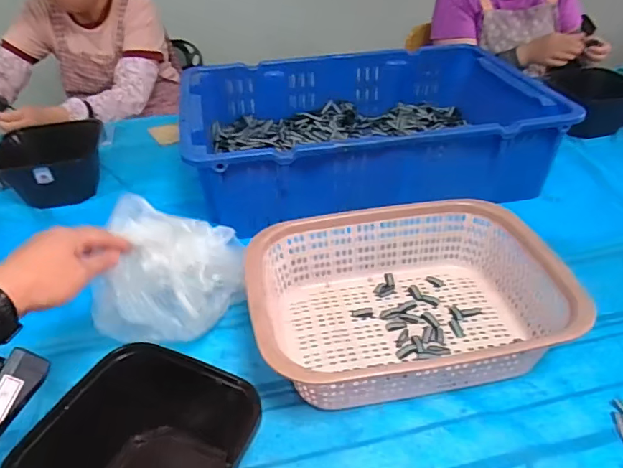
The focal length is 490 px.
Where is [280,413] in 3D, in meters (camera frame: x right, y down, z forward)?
(-0.035, 0.206, 0.565)

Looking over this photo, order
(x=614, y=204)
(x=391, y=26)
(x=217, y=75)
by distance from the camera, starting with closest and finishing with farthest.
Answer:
(x=614, y=204)
(x=217, y=75)
(x=391, y=26)

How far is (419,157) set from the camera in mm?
790

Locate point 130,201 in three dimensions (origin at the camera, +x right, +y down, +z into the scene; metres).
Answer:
(-0.202, -0.037, 0.551)

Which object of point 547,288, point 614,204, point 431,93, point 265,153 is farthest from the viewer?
point 431,93

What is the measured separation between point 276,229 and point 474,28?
110.5 cm

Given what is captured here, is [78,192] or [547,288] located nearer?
[547,288]

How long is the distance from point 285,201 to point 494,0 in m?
1.020

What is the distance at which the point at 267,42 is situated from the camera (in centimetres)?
266.4

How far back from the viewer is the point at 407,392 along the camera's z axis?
1.833ft

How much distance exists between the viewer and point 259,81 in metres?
1.079

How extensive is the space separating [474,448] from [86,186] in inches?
31.13

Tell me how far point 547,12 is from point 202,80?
3.448ft

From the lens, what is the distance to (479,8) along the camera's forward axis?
1.411 m

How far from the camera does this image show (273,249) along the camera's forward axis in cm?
67.3

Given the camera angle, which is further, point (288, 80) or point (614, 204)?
point (288, 80)

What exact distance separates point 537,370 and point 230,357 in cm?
38.1

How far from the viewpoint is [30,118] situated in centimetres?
110.3

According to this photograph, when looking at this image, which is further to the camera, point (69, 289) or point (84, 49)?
point (84, 49)

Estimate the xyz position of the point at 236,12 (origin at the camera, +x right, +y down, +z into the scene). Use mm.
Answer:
(-405, -1197, 2662)

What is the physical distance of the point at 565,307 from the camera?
0.570 m

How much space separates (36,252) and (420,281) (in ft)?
1.640

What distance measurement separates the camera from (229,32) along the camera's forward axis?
106.31 inches
